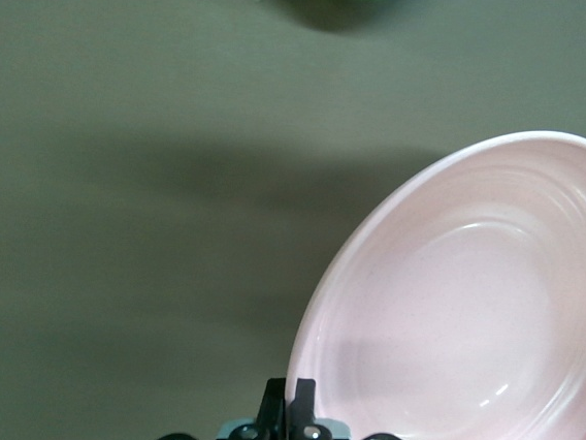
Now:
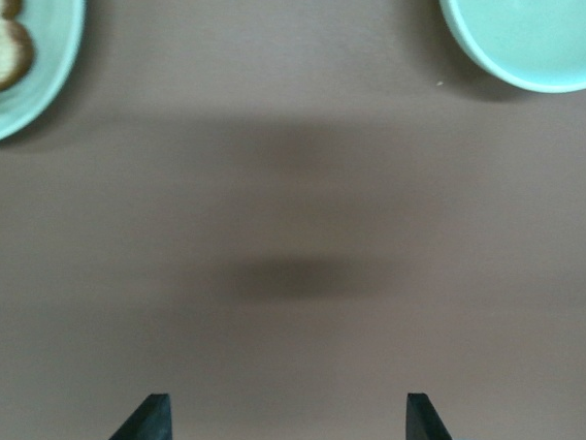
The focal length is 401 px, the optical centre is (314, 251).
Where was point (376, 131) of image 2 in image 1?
[177, 47]
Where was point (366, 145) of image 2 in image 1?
[166, 61]
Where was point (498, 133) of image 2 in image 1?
[319, 70]
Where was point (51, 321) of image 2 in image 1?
out of view
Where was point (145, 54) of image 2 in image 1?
out of view
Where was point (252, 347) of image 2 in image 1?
[35, 297]
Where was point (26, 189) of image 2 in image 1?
out of view
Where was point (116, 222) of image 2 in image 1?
out of view
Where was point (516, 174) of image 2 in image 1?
[341, 121]
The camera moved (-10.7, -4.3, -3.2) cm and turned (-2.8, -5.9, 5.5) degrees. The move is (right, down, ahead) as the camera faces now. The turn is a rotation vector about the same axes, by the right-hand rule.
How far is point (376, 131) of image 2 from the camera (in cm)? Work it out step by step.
Match in image 1: (177, 47)
Lens distortion: small
With the camera's turn undone = (177, 47) rotated by (2.8, 5.9, -5.5) degrees = (199, 41)
Disparity in x = 199 - 376 = -177 px
Pixels from centre = 199 - 314 = -115 px
Depth = (focal length * move right - pixels from centre * move ahead) / disparity = (401 * (-10.7) - (-115) * (-3.2)) / (-177) = (-4290.7 - 368) / (-177) = -4658.7 / (-177) = 26.3 cm
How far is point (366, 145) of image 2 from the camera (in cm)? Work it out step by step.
Match in image 1: (166, 61)
Lens distortion: small
With the camera's turn undone = (166, 61) rotated by (2.8, 5.9, -5.5) degrees = (190, 57)
Disparity in x = 190 - 366 = -176 px
Pixels from centre = 190 - 314 = -124 px
Depth = (focal length * move right - pixels from centre * move ahead) / disparity = (401 * (-10.7) - (-124) * (-3.2)) / (-176) = (-4290.7 - 396.8) / (-176) = -4687.5 / (-176) = 26.6 cm
